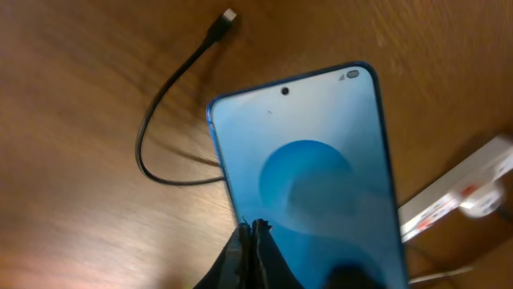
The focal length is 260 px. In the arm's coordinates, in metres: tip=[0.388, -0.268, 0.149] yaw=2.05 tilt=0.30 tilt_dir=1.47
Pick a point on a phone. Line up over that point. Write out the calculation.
Phone: pixel (298, 127)
Going straight down, the gripper lands at: (236, 174)
Gap right in the image ≈ 0.029 m
Gap up in the image ≈ 0.022 m
Image right, in the arm's axes = (cos(yaw), sin(yaw)) = (cos(2.05), sin(2.05)) = (-0.461, 0.887)
Image up, in the arm's axes = (-sin(yaw), cos(yaw)) = (-0.887, -0.461)
Move = gap right · image right + gap up · image up = 0.029 · (-0.461, 0.887) + 0.022 · (-0.887, -0.461) = (-0.033, 0.016) m
Target = tip + move = (0.388, -0.268) + (-0.033, 0.016) = (0.355, -0.252) m
Length of the move = √((-0.033)² + 0.016²) = 0.037 m
Already lined up (within 0.02 m)? 0.037 ≥ 0.02, so no
